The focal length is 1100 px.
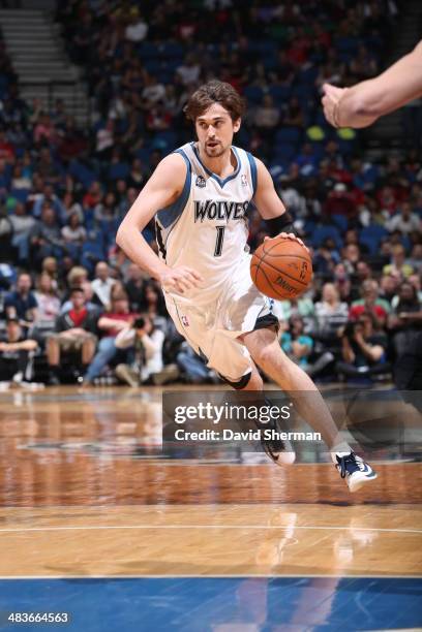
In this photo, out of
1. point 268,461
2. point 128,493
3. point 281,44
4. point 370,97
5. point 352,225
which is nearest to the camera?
point 370,97

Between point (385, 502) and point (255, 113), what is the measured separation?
16244 millimetres

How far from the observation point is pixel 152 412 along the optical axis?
37.4 feet

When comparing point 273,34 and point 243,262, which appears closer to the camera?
point 243,262

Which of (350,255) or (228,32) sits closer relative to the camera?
(350,255)

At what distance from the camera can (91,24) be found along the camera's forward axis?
78.5ft

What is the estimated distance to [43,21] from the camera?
24.9m

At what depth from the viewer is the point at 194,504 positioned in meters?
5.96

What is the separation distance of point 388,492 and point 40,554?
236cm

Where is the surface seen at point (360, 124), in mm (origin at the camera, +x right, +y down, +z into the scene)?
(538, -691, 3957)

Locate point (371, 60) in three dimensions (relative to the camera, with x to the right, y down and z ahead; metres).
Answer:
(3.21, -5.10, 21.91)

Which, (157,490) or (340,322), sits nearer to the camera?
(157,490)

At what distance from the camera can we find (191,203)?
621 centimetres

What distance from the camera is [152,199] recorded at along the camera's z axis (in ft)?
19.6

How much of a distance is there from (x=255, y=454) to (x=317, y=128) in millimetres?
13946

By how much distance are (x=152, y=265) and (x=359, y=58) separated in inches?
681

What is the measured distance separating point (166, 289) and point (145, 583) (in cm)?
189

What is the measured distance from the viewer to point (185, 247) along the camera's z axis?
6301 mm

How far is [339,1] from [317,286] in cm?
935

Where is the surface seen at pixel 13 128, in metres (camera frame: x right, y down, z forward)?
(-3.84, -3.66, 21.42)

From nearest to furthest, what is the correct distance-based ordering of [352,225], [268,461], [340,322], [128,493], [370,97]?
[370,97], [128,493], [268,461], [340,322], [352,225]

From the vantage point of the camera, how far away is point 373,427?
8.71 m

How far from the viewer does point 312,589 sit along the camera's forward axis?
13.0 ft
